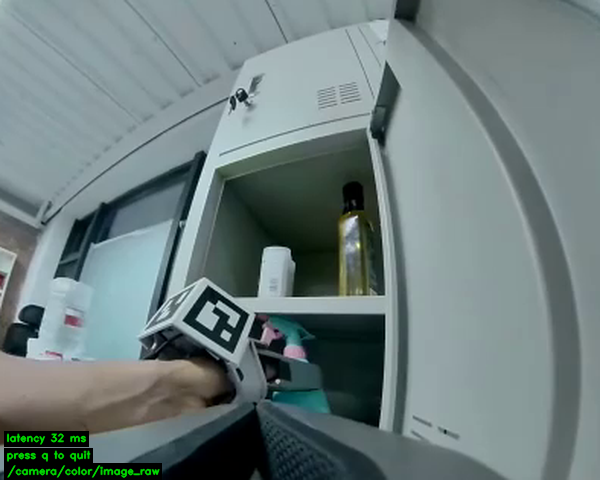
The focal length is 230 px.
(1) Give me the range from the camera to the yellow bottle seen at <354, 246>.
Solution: 33.1 cm.
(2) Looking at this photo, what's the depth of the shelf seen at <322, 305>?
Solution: 26.7 cm.
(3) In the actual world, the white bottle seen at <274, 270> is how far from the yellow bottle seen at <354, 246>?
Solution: 11.7 cm.
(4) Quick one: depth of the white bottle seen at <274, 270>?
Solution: 32.3 cm.
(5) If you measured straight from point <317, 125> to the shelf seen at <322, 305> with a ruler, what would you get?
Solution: 25.8 cm.
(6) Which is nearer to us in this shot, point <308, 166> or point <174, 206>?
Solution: Point <308, 166>.
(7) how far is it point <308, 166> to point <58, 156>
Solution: 337.4 cm.
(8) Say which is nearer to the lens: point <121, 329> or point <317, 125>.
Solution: Point <317, 125>.
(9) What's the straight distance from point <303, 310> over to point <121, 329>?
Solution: 177.4 cm.
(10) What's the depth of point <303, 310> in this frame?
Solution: 27.1 cm.
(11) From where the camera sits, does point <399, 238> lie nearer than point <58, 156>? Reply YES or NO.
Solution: YES.
